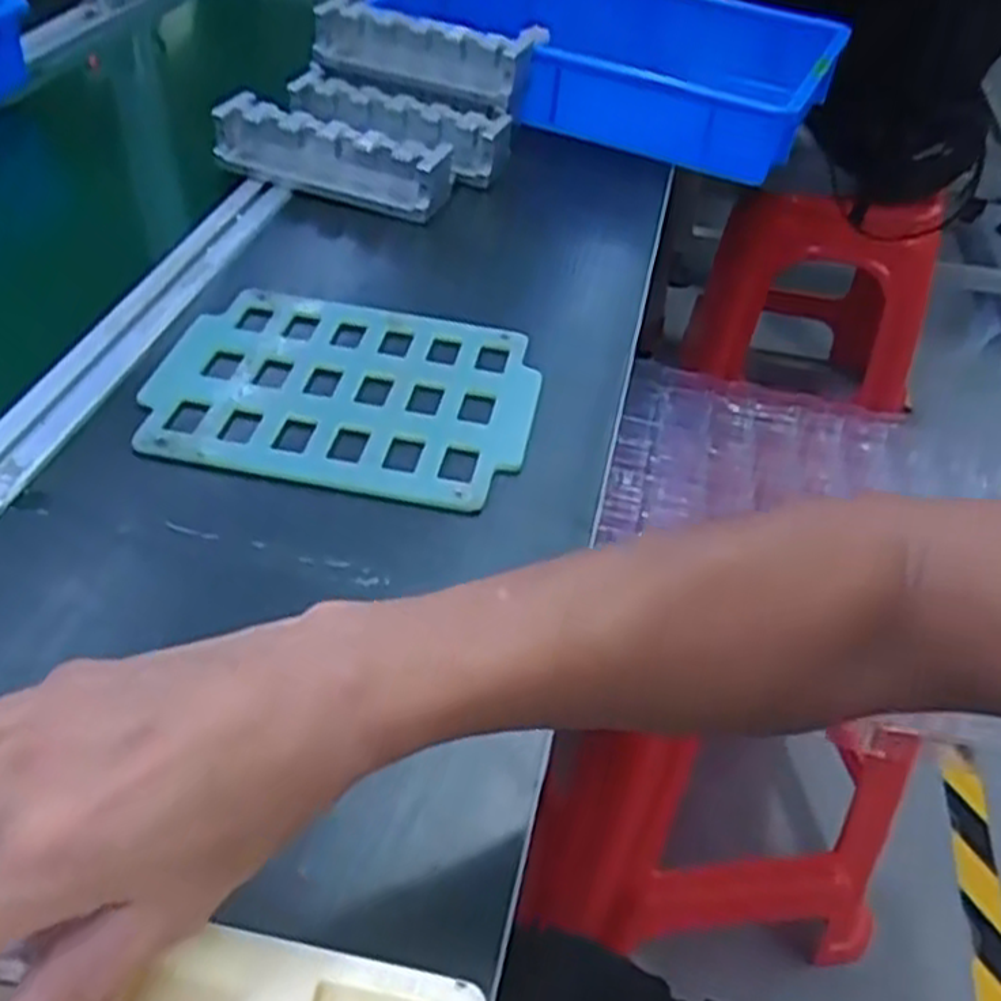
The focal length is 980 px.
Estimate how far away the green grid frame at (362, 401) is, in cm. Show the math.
Edges: (156, 368), (530, 436)
Actual span ≈ 23.2 cm
Apparent span = √((530 − 156)² + (436 − 368)²) = 380 px
Distance from the camera = focal length × actual span ÷ apparent span = 980 × 23.2 ÷ 380 = 59.8 cm
